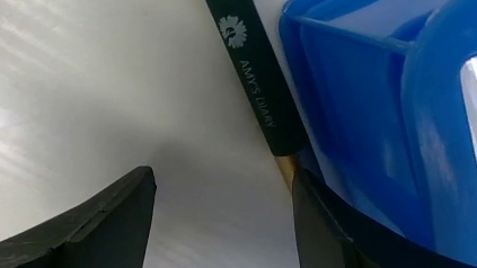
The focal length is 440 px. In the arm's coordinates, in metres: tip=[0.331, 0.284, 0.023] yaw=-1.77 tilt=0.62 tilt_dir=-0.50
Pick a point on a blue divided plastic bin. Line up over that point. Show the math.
Blue divided plastic bin: pixel (380, 39)
Going straight down, the gripper lands at: (218, 169)
Error right in the picture: about 0.024 m
Error up in the picture: about 0.051 m
Picture right, in the arm's axes = (cos(yaw), sin(yaw)) = (cos(-1.77), sin(-1.77)) = (-0.198, -0.980)
Picture up, in the arm's axes = (-sin(yaw), cos(yaw)) = (0.980, -0.198)
Move = error right * picture right + error up * picture up = 0.024 * (-0.198, -0.980) + 0.051 * (0.980, -0.198) = (0.045, -0.034) m
Target = tip + move = (0.331, 0.284) + (0.045, -0.034) = (0.376, 0.250) m
Length of the move = sqrt(0.045^2 + (-0.034)^2) = 0.056 m
Already lined up (within 0.02 m)? 0.056 >= 0.02, so no
